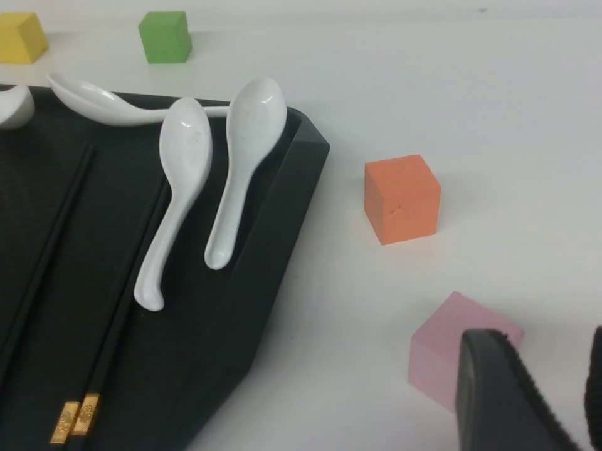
[request] I need to know which of the pink cube at (x=438, y=356) and the desk at (x=531, y=125) is farther from the camera.
A: the desk
B: the pink cube
[reply] A
[request] Estimate the camera's range to the spot at pixel (x=476, y=64).
A: 292 millimetres
B: 479 millimetres
[reply] B
[request] What depth does the camera see the spot at pixel (x=91, y=355) at?
A: 553 millimetres
B: 262 millimetres
[reply] B
[request] What's the depth of the spot at pixel (x=84, y=187) in this frame?
A: 75 millimetres
B: 35 millimetres
C: 161 millimetres
D: 349 millimetres
[reply] D
[request] i need the depth for the spot at pixel (x=362, y=252)
A: 148 millimetres
B: 322 millimetres
[reply] B
[request] How much farther into the scene does the spot at pixel (x=377, y=153) lie than the spot at pixel (x=156, y=321)?
A: 85 millimetres
B: 123 millimetres
C: 179 millimetres
[reply] B
